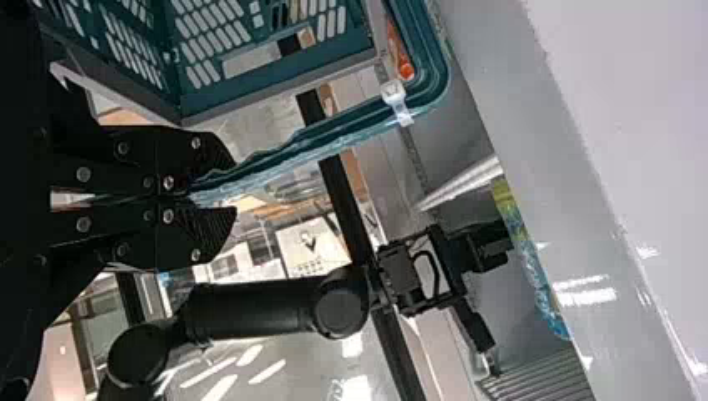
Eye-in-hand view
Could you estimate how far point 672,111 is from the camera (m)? roughly 0.093 metres
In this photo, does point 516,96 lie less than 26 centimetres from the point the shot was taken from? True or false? true
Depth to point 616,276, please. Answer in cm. roughly 9.7 centimetres
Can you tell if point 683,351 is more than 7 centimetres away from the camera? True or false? true
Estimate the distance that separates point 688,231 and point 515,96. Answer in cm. roughly 5.9 centimetres
